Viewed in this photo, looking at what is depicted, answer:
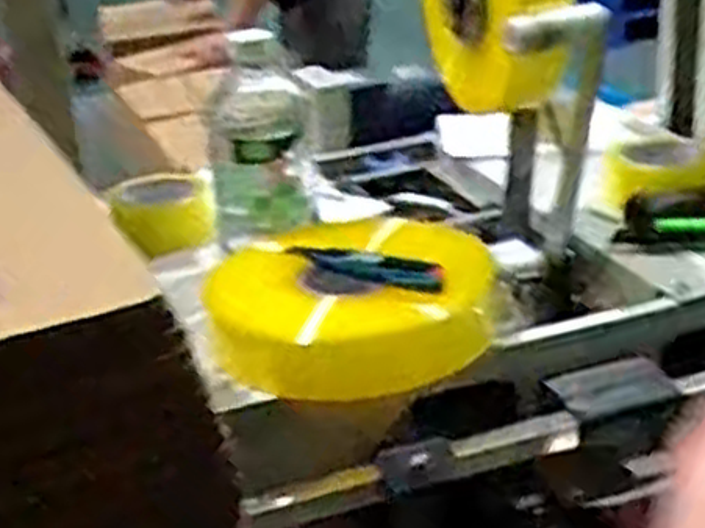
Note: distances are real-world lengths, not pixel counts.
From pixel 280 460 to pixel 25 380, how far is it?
41.0cm

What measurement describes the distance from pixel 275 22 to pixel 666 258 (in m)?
1.605

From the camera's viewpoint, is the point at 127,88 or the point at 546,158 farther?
the point at 127,88

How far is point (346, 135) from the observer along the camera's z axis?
51.32 inches

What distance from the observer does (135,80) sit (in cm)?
196.3

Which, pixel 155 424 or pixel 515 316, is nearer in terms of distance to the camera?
pixel 155 424

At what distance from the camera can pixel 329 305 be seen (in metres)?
0.862

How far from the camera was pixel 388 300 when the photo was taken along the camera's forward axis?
84.8cm

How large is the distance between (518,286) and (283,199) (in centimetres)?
23.1

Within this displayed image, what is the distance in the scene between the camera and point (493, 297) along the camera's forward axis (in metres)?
0.829

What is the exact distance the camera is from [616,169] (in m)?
1.053

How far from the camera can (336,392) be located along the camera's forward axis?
32.05 inches

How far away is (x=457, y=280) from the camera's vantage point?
32.97 inches

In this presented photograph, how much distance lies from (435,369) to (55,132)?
22.27 inches

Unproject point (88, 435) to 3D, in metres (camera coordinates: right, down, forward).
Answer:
(-0.105, 0.068, 0.429)

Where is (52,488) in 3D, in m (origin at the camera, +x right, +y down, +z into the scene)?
(-0.121, 0.090, 0.432)

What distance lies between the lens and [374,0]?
2.643 metres

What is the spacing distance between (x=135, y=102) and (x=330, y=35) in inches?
28.38

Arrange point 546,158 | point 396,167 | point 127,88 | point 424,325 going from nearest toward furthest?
point 424,325
point 546,158
point 396,167
point 127,88

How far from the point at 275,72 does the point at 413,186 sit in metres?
0.296

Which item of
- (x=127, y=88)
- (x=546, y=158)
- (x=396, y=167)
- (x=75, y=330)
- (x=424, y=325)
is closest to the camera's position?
(x=75, y=330)

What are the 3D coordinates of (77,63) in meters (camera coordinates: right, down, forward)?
(-0.625, -0.456, 2.464)

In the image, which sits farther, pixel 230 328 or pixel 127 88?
pixel 127 88
